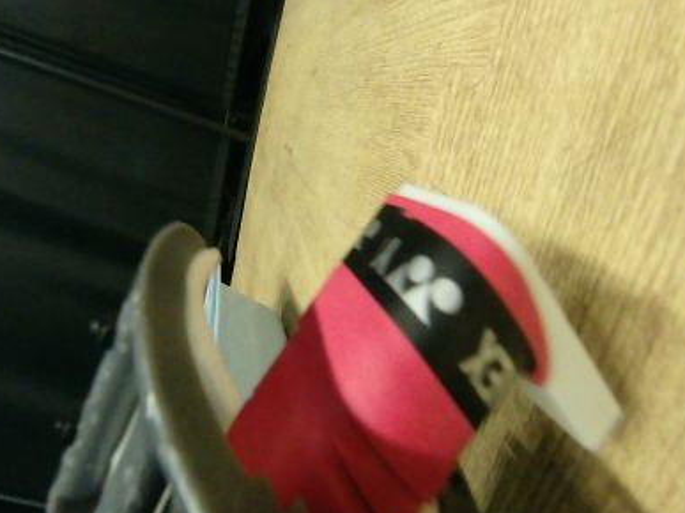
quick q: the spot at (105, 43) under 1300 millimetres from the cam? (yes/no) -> Yes
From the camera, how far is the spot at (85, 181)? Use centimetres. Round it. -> Maybe 56 centimetres.
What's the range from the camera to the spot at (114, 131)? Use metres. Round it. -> 0.57 metres.
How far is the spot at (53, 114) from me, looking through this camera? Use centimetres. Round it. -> 54 centimetres, roughly.
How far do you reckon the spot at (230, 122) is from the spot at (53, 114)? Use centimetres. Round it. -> Around 21 centimetres, point to point.
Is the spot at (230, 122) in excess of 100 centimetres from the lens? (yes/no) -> No
